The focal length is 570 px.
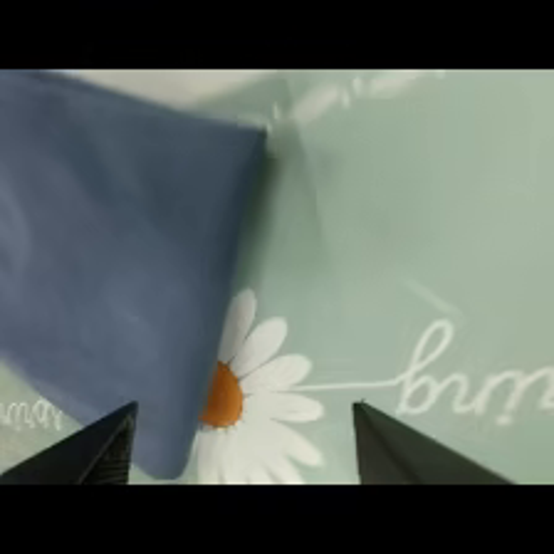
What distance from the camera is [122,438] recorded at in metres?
0.174

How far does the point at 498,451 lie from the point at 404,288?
0.234 ft

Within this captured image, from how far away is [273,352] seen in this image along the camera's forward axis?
264 millimetres

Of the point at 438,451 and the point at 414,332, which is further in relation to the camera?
the point at 414,332

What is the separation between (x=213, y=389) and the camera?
292mm

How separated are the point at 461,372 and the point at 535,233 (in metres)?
0.058

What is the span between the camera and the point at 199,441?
12.28 inches

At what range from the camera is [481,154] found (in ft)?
0.633

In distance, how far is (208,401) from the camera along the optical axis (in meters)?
0.296

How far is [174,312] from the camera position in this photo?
281 mm

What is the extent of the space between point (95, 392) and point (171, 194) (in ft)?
0.452

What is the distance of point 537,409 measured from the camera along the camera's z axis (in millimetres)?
204

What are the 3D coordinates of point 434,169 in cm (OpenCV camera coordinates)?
(6.9, -4.9, 20.2)

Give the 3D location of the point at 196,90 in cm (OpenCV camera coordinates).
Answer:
(-1.9, -9.4, 24.5)

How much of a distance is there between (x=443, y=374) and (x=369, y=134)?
96 millimetres

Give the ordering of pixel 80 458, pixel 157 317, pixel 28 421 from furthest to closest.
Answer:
pixel 28 421
pixel 157 317
pixel 80 458

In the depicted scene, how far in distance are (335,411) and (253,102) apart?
13.8 cm

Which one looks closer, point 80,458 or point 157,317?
point 80,458

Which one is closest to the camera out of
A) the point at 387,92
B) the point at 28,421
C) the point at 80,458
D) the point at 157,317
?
the point at 80,458

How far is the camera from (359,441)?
18.6cm

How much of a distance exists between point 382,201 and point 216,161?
0.238 ft

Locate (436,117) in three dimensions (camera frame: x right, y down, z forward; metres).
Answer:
(0.068, -0.066, 0.197)

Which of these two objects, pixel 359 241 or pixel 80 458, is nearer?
pixel 80 458
